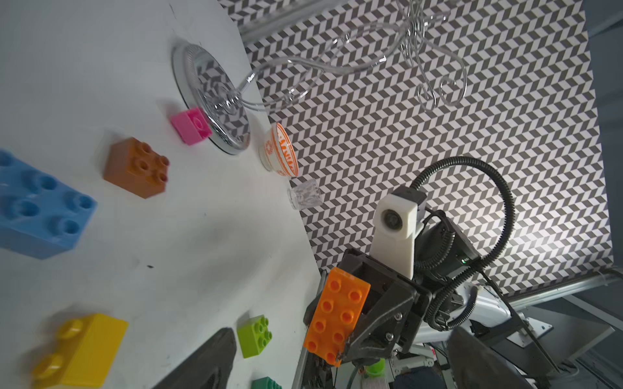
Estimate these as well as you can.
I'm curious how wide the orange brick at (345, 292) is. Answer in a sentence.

I'd put it at 29mm.

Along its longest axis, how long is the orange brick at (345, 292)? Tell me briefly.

Around 58mm, longest side.

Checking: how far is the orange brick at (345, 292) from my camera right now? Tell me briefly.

Maybe 156mm.

